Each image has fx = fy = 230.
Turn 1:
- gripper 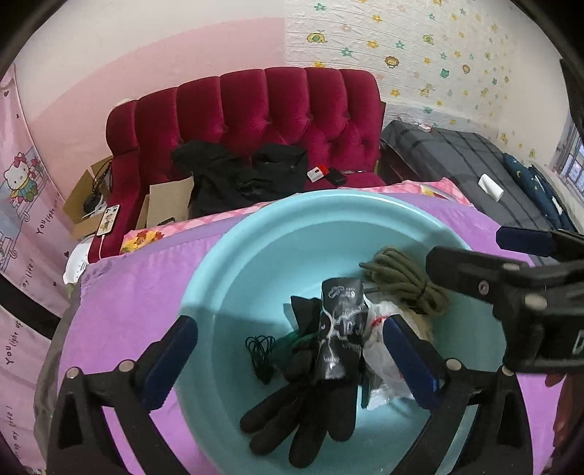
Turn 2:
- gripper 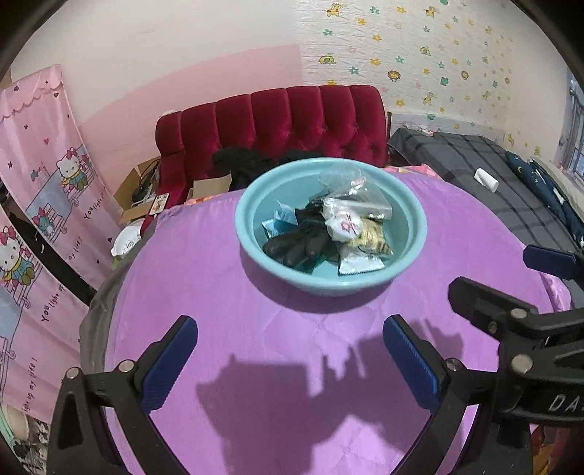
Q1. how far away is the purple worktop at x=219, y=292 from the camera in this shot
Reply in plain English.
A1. The z-distance from the camera to the purple worktop at x=219, y=292 is 32.8cm.

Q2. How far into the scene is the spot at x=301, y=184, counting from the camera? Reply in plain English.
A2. The spot at x=301, y=184 lies at roughly 39.0cm from the camera.

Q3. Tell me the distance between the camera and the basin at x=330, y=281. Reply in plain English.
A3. The basin at x=330, y=281 sits 21.6cm from the camera.

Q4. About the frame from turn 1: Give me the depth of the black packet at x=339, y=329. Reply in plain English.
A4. The distance between the lens and the black packet at x=339, y=329 is 14.8cm.

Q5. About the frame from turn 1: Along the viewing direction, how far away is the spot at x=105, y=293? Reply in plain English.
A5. The spot at x=105, y=293 sits 22.9cm from the camera.

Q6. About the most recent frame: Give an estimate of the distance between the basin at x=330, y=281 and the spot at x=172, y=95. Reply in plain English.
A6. The basin at x=330, y=281 and the spot at x=172, y=95 sit about 128.8cm from each other.

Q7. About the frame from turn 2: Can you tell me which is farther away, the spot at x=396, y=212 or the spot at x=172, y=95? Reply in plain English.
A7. Comparing the spot at x=172, y=95 and the spot at x=396, y=212, the more distant object is the spot at x=172, y=95.

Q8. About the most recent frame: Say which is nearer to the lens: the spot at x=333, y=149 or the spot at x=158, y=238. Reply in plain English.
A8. Checking the spot at x=333, y=149 against the spot at x=158, y=238, the one with less depth is the spot at x=158, y=238.

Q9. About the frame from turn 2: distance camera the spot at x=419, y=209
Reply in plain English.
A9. The spot at x=419, y=209 is at a depth of 27.5cm.

